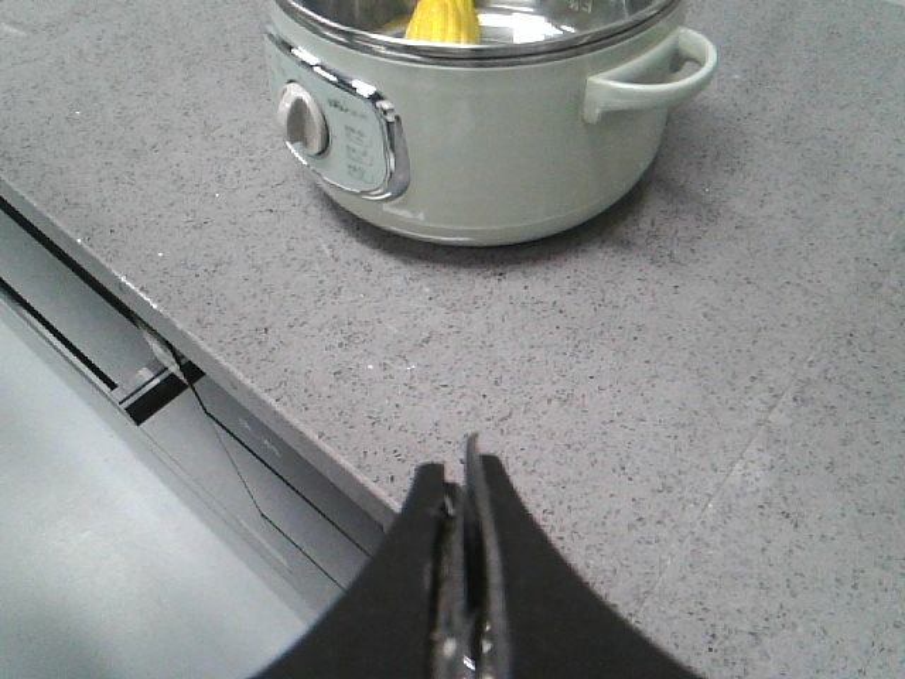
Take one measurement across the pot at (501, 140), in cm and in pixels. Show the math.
Physical span ≈ 21.3 cm
Edges: (280, 122), (665, 122)
Apparent span = 665 − 280 = 385 px
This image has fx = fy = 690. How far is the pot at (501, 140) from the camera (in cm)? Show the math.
Distance from the camera = focal length × physical span / apparent span = 690 × 21.3 / 385 = 38.2 cm
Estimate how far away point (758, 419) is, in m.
0.353
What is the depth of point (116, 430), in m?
1.326
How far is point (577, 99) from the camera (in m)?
0.339
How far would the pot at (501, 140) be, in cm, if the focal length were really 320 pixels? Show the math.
Distance from the camera = focal length × physical span / apparent span = 320 × 21.3 / 385 = 17.7 cm
